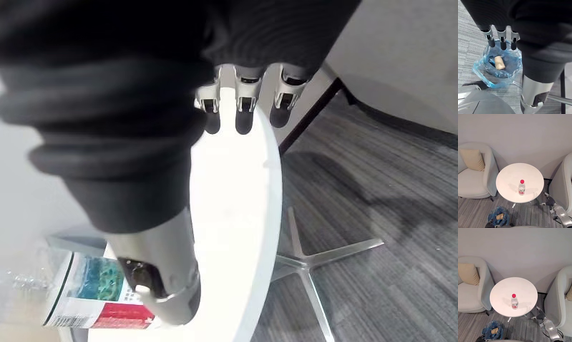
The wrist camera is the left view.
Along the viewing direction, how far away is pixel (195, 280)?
0.084m
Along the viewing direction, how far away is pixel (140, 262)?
0.069m
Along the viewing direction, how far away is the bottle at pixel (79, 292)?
0.226m
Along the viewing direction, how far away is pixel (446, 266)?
0.504m
